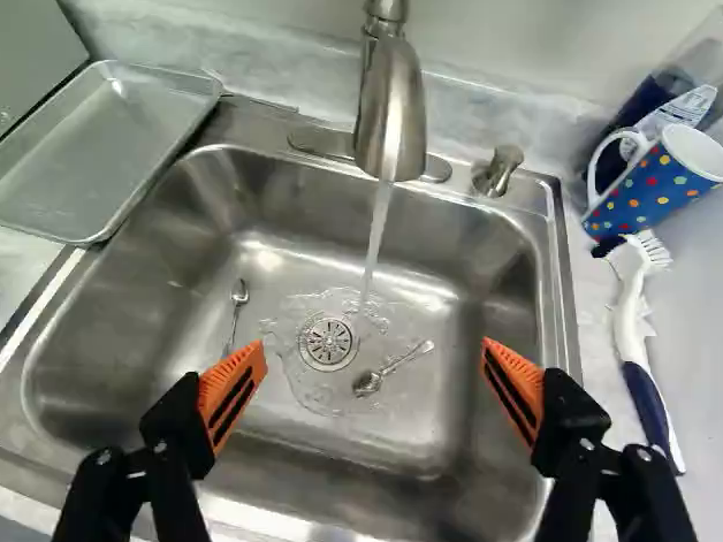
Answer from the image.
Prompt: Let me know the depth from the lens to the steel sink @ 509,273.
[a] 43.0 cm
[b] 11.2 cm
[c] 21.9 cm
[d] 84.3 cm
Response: [a]

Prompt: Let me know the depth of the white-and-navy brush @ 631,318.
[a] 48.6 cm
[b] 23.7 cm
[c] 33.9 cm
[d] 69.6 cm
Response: [c]

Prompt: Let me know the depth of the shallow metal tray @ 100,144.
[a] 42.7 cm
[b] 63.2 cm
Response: [a]

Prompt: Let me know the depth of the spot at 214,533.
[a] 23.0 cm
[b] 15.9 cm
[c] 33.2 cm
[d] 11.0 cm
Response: [a]

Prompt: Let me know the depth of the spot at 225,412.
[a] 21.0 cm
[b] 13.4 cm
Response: [b]

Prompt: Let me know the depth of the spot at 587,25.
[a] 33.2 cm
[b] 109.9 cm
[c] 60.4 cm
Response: [a]

